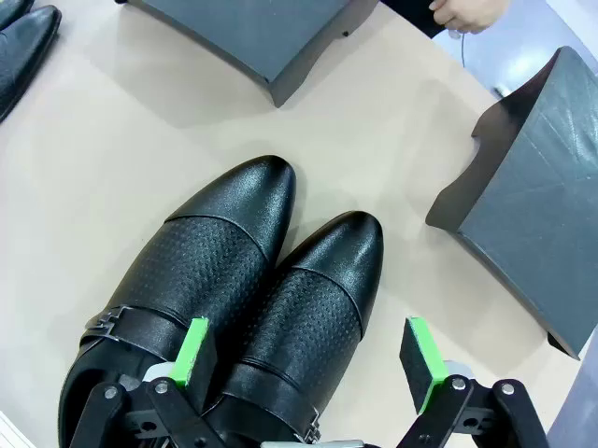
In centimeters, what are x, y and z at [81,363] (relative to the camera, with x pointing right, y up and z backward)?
(-12.2, -7.5, -15.1)

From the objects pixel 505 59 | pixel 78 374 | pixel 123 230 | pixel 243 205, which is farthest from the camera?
pixel 505 59

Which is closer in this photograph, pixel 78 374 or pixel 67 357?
pixel 78 374

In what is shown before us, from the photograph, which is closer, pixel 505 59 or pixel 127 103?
pixel 127 103

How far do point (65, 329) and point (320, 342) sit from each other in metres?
0.21

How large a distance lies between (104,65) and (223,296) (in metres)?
0.25

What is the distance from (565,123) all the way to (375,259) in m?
0.21

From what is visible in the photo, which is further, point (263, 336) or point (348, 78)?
point (348, 78)

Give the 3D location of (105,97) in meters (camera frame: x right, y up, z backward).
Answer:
(-0.176, 0.121, -0.253)

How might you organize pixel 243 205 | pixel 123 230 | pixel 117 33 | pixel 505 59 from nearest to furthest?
pixel 243 205, pixel 123 230, pixel 117 33, pixel 505 59

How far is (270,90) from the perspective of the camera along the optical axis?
23.2 cm

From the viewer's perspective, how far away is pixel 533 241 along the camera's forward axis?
0.719 ft

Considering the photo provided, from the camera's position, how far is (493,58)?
122.5 centimetres

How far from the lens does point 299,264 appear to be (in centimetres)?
21.6

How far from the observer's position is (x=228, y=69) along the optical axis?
10.83 inches

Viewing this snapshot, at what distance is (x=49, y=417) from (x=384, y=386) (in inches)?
11.73

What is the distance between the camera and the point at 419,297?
0.889 ft

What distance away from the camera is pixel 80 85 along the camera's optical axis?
0.823 feet

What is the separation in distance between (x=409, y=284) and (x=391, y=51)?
23.3 cm

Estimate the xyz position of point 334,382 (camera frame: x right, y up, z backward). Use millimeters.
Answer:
(22, -96, -199)

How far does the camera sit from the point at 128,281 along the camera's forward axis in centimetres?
19.0

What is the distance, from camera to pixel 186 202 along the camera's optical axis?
0.755 feet

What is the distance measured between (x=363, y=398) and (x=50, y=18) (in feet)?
1.54
